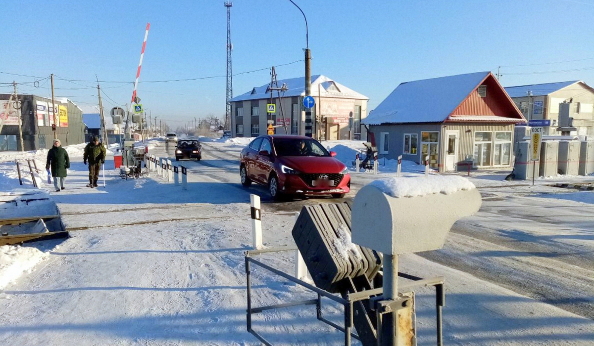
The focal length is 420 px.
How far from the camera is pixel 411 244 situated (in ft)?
7.34

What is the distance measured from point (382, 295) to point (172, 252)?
4.25 meters

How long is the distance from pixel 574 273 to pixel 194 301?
4.82 meters

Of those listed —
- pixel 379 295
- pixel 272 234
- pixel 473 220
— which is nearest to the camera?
pixel 379 295

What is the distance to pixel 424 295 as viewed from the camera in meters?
4.53

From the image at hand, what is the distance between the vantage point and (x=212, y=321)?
396cm

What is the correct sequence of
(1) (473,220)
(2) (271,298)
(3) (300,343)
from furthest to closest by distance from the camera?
(1) (473,220) → (2) (271,298) → (3) (300,343)

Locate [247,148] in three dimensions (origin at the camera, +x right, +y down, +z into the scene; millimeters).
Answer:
(-1618, -797, 13508)

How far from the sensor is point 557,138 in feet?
78.4

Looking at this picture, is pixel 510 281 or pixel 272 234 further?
pixel 272 234

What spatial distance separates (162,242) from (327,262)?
14.7 feet

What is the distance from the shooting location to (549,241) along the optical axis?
6977 millimetres

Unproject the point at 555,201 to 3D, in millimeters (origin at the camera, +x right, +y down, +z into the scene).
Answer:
(7275, 802, 11703)

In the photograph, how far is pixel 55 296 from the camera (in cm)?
473

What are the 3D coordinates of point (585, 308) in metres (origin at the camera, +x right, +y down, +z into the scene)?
(2.98, 1.40, 4.29)

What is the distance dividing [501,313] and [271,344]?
2342 mm

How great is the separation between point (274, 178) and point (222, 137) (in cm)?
6578

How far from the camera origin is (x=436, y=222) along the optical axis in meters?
2.32

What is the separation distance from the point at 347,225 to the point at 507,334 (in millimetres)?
1901

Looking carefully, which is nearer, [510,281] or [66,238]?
[510,281]

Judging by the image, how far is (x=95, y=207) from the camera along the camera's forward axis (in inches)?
399

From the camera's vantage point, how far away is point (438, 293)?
2.74 m
